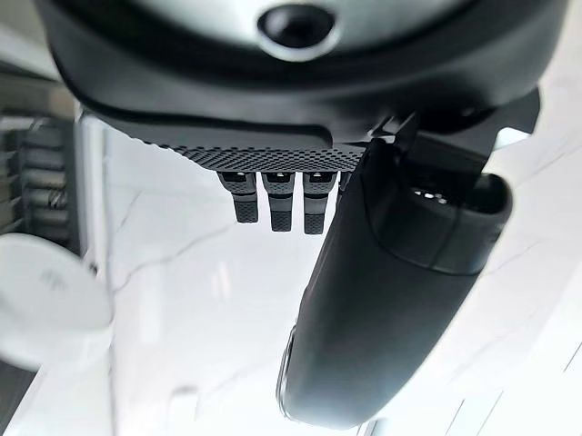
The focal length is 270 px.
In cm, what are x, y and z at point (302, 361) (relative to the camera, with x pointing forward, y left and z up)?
(7.8, 0.0, -3.8)

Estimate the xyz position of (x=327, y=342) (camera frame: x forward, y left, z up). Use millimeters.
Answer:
(70, -6, -29)

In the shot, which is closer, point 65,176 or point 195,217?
point 65,176

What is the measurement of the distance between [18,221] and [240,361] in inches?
24.73

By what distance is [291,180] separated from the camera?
0.471 ft

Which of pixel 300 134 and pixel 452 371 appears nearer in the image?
pixel 300 134

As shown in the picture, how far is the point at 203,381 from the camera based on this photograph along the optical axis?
787 mm

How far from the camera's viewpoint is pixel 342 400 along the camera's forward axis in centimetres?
8.0

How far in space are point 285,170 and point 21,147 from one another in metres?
0.43

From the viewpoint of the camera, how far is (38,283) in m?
0.29

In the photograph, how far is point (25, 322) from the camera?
0.817ft

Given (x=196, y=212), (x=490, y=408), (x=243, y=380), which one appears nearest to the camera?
(x=196, y=212)

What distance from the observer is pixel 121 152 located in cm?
53.3

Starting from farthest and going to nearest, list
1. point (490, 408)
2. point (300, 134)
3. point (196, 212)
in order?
1. point (490, 408)
2. point (196, 212)
3. point (300, 134)

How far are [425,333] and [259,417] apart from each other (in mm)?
1065

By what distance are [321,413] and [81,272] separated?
392mm

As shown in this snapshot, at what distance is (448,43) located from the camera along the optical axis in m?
0.04

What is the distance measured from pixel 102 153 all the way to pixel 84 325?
1.141 feet

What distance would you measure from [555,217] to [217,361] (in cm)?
113.9

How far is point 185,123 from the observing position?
6.1 centimetres

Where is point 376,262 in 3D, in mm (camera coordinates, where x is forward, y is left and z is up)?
(56, -15, -7)

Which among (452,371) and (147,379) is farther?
(452,371)

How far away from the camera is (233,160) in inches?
3.93
